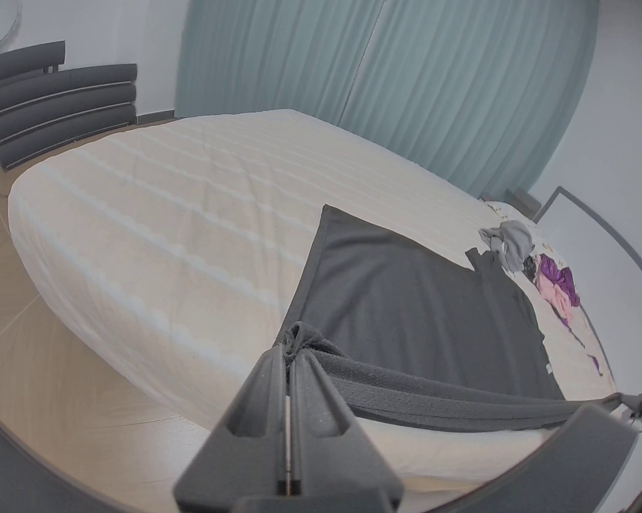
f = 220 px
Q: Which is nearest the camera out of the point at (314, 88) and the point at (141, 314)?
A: The point at (141, 314)
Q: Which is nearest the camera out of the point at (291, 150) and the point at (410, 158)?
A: The point at (291, 150)
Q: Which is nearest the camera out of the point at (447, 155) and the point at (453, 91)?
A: The point at (453, 91)
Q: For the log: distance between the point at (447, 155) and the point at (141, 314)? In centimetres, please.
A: 193 centimetres
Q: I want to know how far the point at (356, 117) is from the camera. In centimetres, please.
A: 145 centimetres
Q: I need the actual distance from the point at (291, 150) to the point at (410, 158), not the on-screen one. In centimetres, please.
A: 133 centimetres
